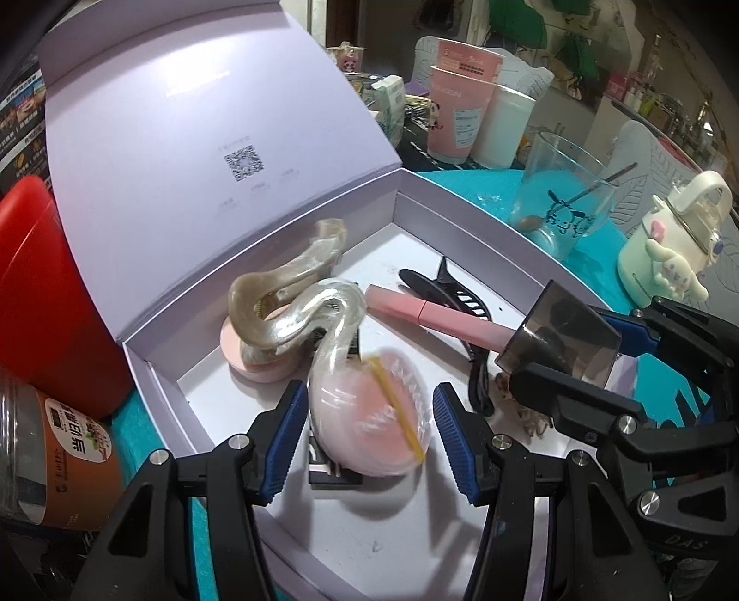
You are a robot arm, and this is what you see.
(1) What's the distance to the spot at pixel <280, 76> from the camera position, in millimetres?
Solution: 139 millimetres.
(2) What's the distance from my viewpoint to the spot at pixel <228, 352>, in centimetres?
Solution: 14.1 centimetres.
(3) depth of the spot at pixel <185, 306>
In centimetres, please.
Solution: 12.5 centimetres.
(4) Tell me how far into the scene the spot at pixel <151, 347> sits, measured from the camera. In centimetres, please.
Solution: 11.8 centimetres.
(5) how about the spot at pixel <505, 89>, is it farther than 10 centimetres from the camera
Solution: Yes.
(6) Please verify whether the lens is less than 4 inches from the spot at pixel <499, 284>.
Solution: No.
